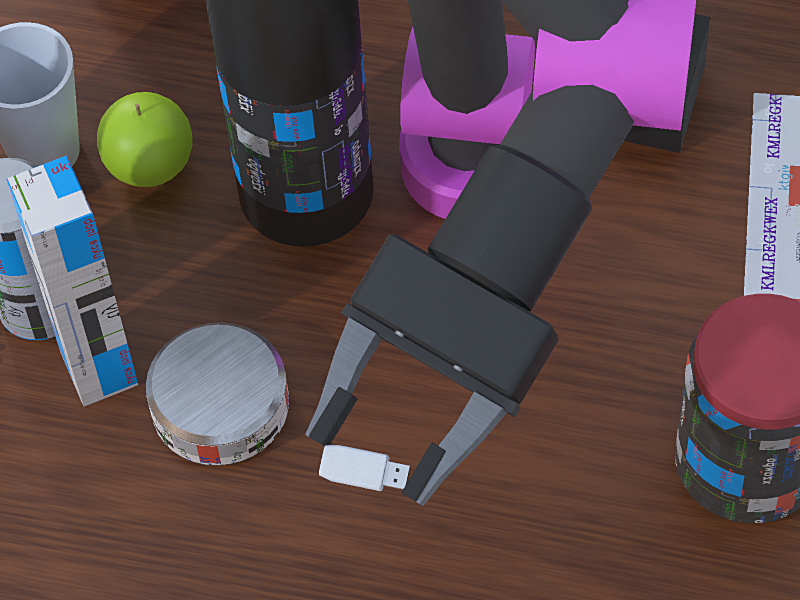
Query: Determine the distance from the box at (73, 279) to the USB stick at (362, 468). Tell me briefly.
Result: approx 0.3 metres
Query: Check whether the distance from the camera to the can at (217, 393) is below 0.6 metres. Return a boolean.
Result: False
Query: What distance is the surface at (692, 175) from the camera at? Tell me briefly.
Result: Around 1.6 metres.
